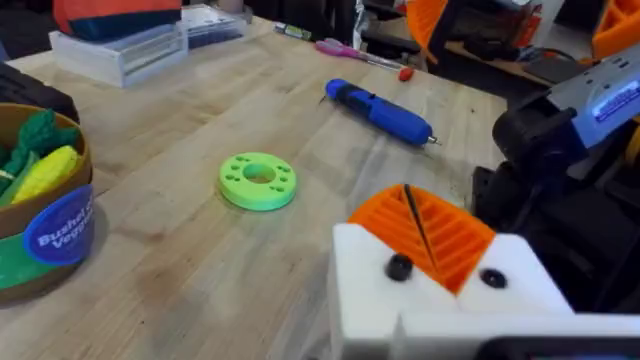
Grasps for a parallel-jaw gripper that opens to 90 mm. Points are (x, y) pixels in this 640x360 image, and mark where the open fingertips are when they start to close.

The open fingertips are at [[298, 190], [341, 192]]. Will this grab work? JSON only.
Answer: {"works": false, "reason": "misses"}

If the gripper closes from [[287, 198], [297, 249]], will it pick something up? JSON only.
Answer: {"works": false, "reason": "finger_hits_object"}

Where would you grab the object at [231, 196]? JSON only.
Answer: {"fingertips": [[259, 179], [265, 225]]}

